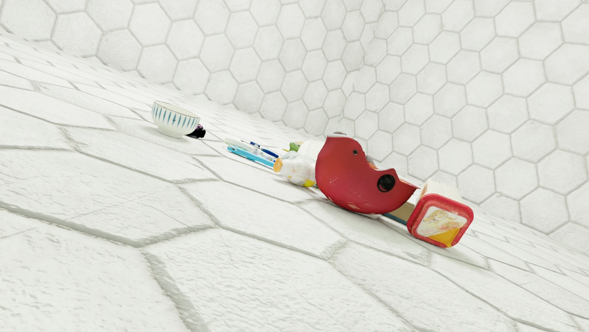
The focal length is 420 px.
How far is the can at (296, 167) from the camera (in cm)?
111.6
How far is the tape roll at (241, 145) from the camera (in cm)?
116.9
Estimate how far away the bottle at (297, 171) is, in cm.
99.9
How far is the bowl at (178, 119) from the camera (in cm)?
103.2
